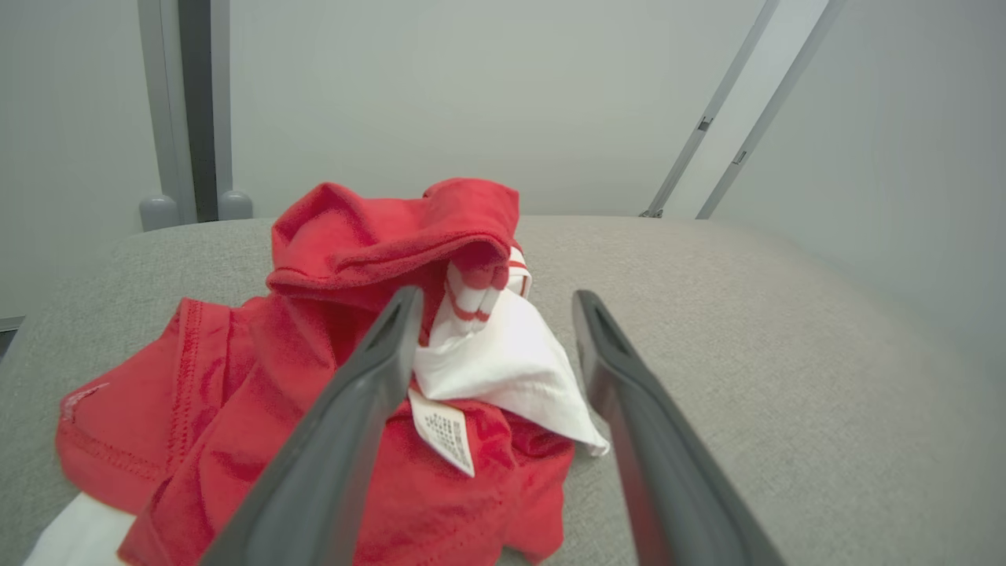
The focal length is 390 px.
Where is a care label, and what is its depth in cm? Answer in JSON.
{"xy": [444, 431], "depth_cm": 13.5}
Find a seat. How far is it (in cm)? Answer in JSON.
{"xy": [747, 329], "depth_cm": 34.8}
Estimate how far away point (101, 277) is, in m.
0.21
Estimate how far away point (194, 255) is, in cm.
23.6
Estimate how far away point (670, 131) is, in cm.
101.0
